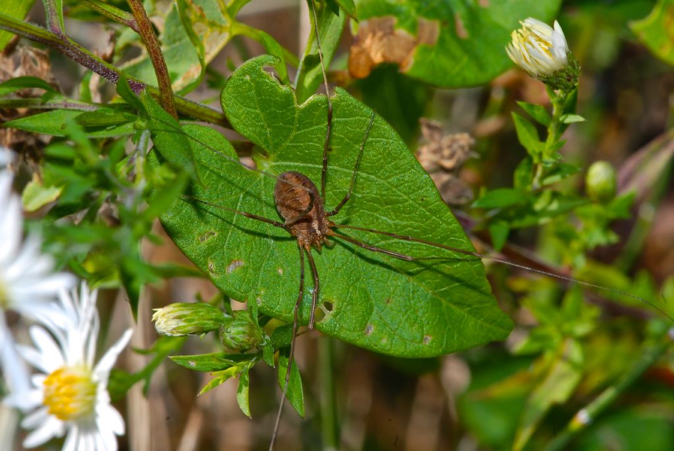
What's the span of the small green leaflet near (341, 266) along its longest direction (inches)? About 1.4 inches.
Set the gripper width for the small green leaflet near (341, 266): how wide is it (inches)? About 0.8 inches.
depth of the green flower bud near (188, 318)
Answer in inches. About 3.4 inches.
